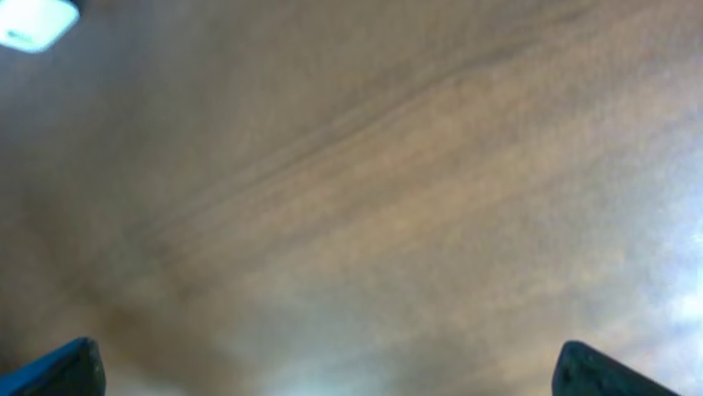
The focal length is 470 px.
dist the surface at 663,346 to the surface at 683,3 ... 25 centimetres
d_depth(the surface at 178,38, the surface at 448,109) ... 7 centimetres
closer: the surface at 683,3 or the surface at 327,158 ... the surface at 683,3
